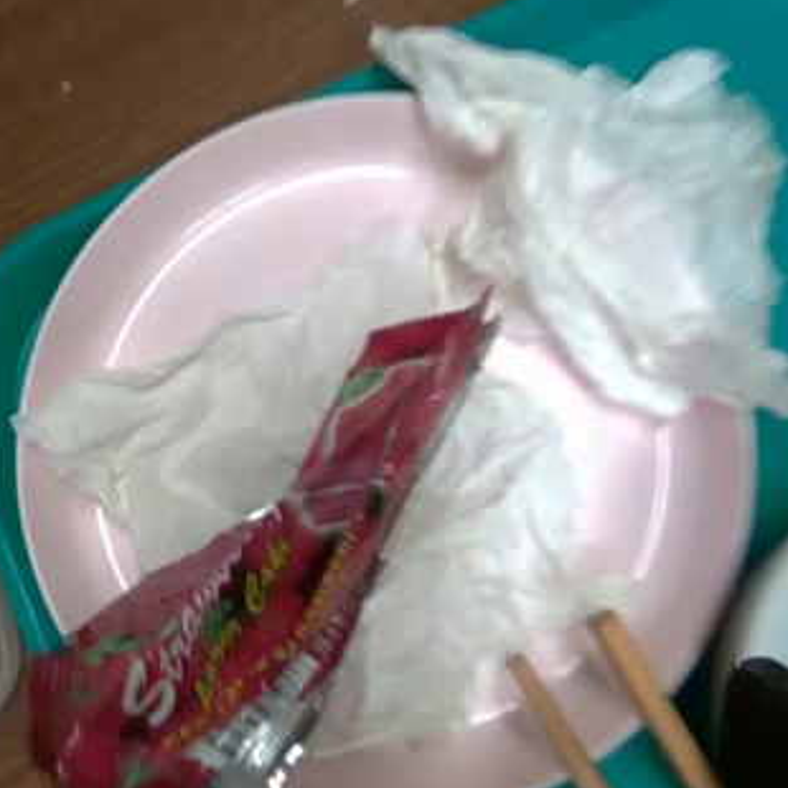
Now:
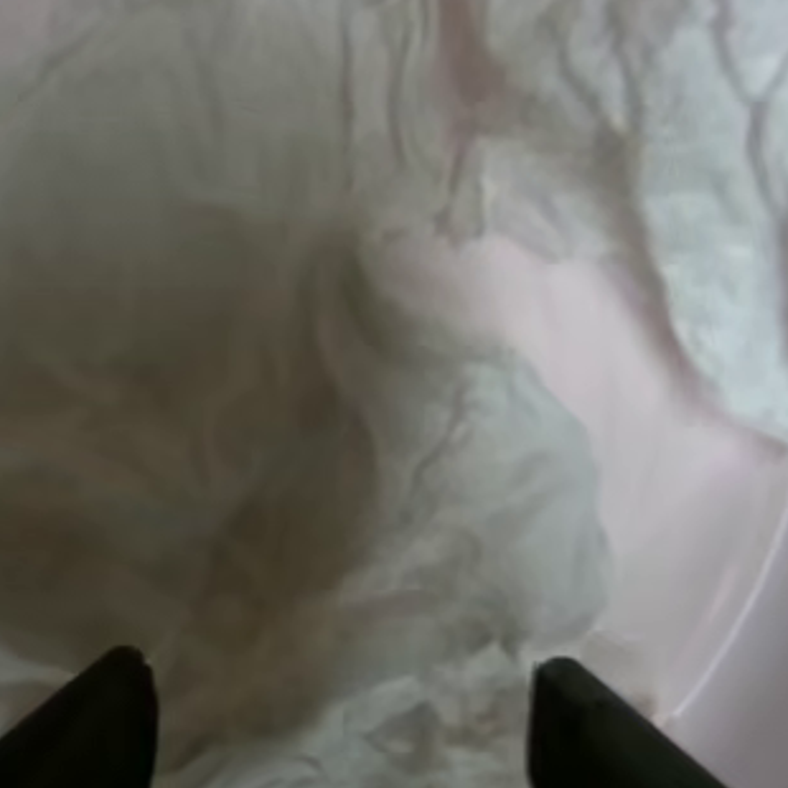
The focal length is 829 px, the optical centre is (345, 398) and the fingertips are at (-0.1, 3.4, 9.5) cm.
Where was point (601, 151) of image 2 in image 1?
[516, 288]
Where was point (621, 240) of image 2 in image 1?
[542, 327]
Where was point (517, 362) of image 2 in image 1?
[515, 387]
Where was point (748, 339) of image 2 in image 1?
[610, 361]
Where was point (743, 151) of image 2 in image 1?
[567, 276]
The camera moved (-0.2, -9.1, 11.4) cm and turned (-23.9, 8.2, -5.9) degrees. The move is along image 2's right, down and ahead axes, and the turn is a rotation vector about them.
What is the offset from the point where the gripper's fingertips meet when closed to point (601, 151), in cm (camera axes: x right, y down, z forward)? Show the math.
In image 1: (516, 288)
Lens distortion: small
Corrected for the turn = (516, 288) rotated by (23.9, -8.2, 5.9) degrees = (442, -86)
Disparity in y = -86 − 151 = -237 px
Pixels from centre = -86 − 398 = -484 px
Depth = (focal length × move down − pixels from centre × move ahead) ÷ disparity = (829 × (-9.1) − (-484) × 11.4) ÷ (-237) = (-7543.9 − (-5517.6)) ÷ (-237) = -2026.3 ÷ (-237) = 8.5 cm
Right of the camera = (x − centre x) × depth ÷ focal length = (601 − 345) × 8.5 ÷ 829 = 2.6 cm
Down from the camera = (y − centre y) × depth ÷ focal length = (151 − 398) × 8.5 ÷ 829 = -2.5 cm
Offset = (right, down, depth) − fingertips = (2.6, -2.5, 8.5) − (-0.1, 3.4, 9.5) = (2.7, -5.9, -1.0) cm
Is that point where the fingertips would close? no
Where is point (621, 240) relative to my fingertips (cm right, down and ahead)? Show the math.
In image 1: (542, 327)
Lens distortion: small
Corrected for the turn = (542, 327) rotated by (23.9, -8.2, 5.9) degrees = (462, -32)
Disparity in y = -32 − 240 = -272 px
Pixels from centre = -32 − 398 = -430 px
Depth = (focal length × move down − pixels from centre × move ahead) ÷ disparity = (829 × (-9.1) − (-430) × 11.4) ÷ (-272) = (-7543.9 − (-4902)) ÷ (-272) = -2641.9 ÷ (-272) = 9.7 cm
Right of the camera = (x − centre x) × depth ÷ focal length = (621 − 345) × 9.7 ÷ 829 = 3.2 cm
Down from the camera = (y − centre y) × depth ÷ focal length = (240 − 398) × 9.7 ÷ 829 = -1.8 cm
Offset = (right, down, depth) − fingertips = (3.2, -1.8, 9.7) − (-0.1, 3.4, 9.5) = (3.3, -5.2, 0.2) cm
Is that point where the fingertips would close? no
